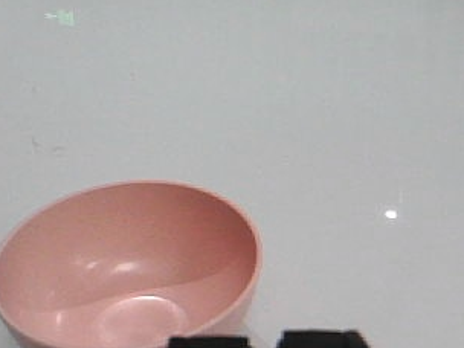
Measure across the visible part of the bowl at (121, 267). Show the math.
True size ~ 13.0 cm
Edge pixels: (21, 344), (237, 208)
Apparent size = sqrt((237 - 21)**2 + (344 - 208)**2) = 255 px
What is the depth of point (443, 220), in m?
0.49
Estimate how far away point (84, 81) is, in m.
0.67
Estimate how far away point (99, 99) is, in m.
0.64
